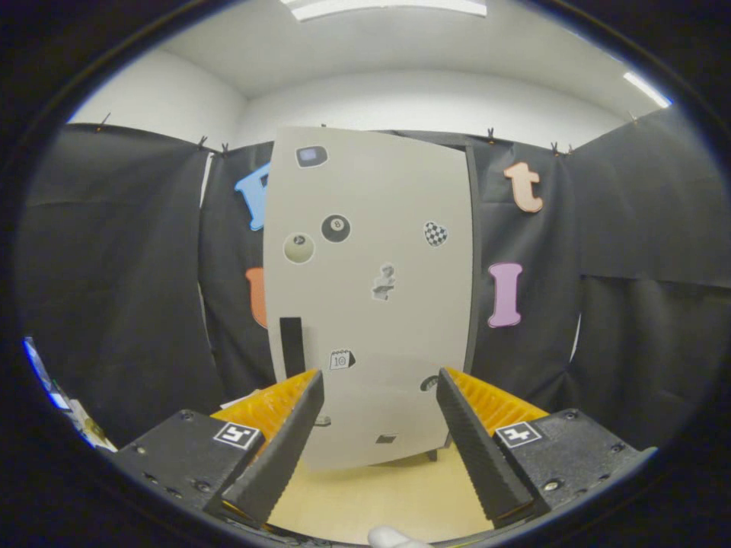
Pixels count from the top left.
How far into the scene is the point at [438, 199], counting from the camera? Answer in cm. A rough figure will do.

39

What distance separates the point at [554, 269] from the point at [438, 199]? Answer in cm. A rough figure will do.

83

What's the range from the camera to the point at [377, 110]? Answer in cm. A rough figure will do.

99

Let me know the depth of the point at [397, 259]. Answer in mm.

367

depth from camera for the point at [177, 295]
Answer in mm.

798

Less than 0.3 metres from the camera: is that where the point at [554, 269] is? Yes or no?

no

